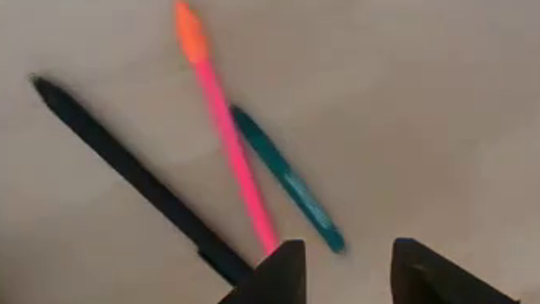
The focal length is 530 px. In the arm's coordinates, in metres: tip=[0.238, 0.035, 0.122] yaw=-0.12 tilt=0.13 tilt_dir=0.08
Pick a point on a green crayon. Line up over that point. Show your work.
Green crayon: at (288, 180)
Going straight down, the gripper lands at: (281, 124)
Offset right in the picture ≈ 0.002 m
Offset up in the picture ≈ -0.026 m
Picture right, in the arm's axes = (cos(yaw), sin(yaw)) = (cos(-0.12), sin(-0.12)) = (0.993, -0.120)
Picture up, in the arm's axes = (-sin(yaw), cos(yaw)) = (0.120, 0.993)
Move = offset right × picture right + offset up × picture up = 0.002 × (0.993, -0.120) + (-0.026) × (0.120, 0.993) = (-0.001, -0.026) m
Goal = tip + move = (0.238, 0.035) + (-0.001, -0.026) = (0.237, 0.009) m
Distance to move = √((-0.001)² + (-0.026)²) = 0.026 m
Lined up before the move (within 0.02 m)? 0.026 ≥ 0.02, so no
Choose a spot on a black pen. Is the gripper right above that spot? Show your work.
Black pen: at (135, 180)
Going straight down, the gripper lands at: (281, 124)
Offset right in the picture ≈ -0.067 m
Offset up in the picture ≈ -0.023 m
Picture right, in the arm's axes = (cos(yaw), sin(yaw)) = (cos(-0.12), sin(-0.12)) = (0.993, -0.120)
Picture up, in the arm's axes = (-sin(yaw), cos(yaw)) = (0.120, 0.993)
Move = offset right × picture right + offset up × picture up = -0.067 × (0.993, -0.120) + (-0.023) × (0.120, 0.993) = (-0.069, -0.015) m
Goal = tip + move = (0.238, 0.035) + (-0.069, -0.015) = (0.169, 0.020) m
Distance to move = √((-0.069)² + (-0.015)²) = 0.071 m
Lined up (within 0.02 m)? 0.071 ≥ 0.02, so no
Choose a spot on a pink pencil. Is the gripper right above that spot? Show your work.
Pink pencil: at (230, 147)
Going straight down, the gripper lands at: (281, 124)
Offset right in the picture ≈ -0.024 m
Offset up in the picture ≈ -0.010 m
Picture right, in the arm's axes = (cos(yaw), sin(yaw)) = (cos(-0.12), sin(-0.12)) = (0.993, -0.120)
Picture up, in the arm's axes = (-sin(yaw), cos(yaw)) = (0.120, 0.993)
Move = offset right × picture right + offset up × picture up = -0.024 × (0.993, -0.120) + (-0.010) × (0.120, 0.993) = (-0.025, -0.007) m
Goal = tip + move = (0.238, 0.035) + (-0.025, -0.007) = (0.213, 0.028) m
Distance to move = √((-0.025)² + (-0.007)²) = 0.026 m
Lined up (within 0.02 m)? 0.026 ≥ 0.02, so no
